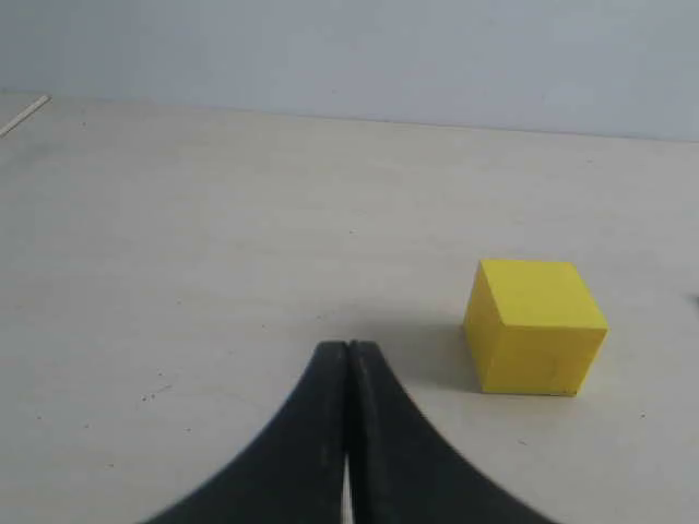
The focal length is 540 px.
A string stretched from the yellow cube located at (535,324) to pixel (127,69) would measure 23 inches.
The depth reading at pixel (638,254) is 18 inches.
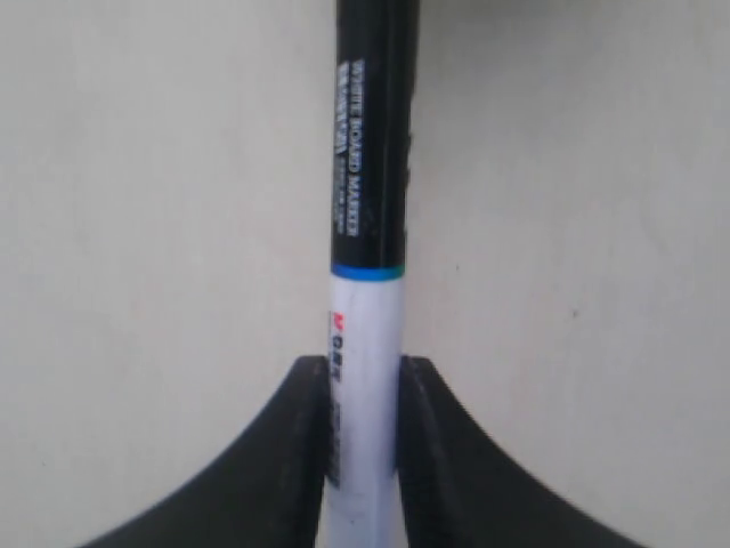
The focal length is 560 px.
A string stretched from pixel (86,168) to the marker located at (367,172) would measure 5 inches.
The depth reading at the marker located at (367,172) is 4 inches.
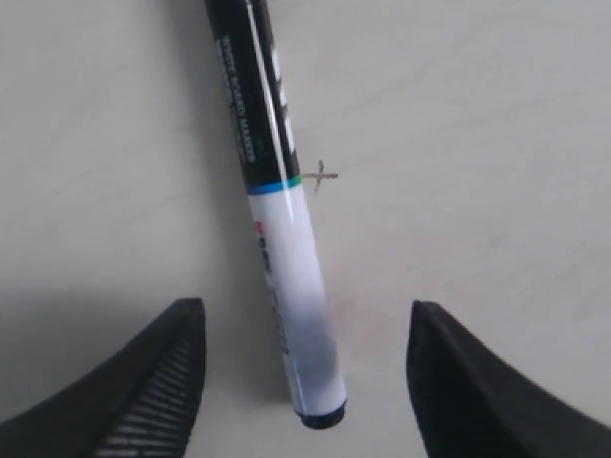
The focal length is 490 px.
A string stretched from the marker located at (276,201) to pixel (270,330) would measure 2 inches.
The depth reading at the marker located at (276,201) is 5 inches.
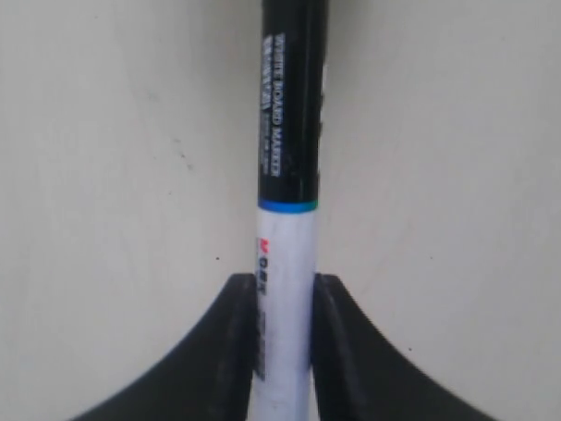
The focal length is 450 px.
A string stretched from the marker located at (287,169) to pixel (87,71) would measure 4 inches.
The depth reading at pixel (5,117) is 7 inches.
